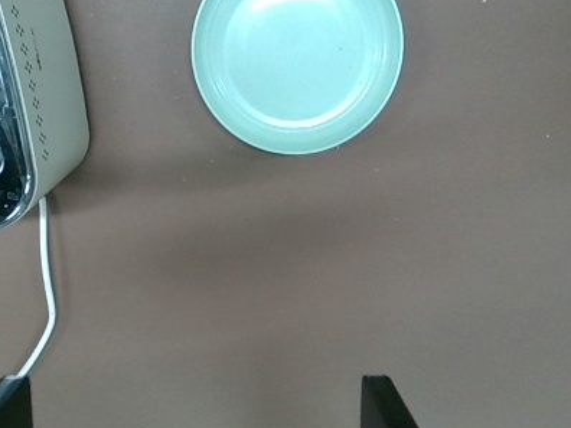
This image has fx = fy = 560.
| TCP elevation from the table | 42 centimetres. |
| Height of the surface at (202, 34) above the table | 2 centimetres. |
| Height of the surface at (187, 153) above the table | 0 centimetres. |
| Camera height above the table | 56 centimetres. |
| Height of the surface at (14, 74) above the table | 17 centimetres. |
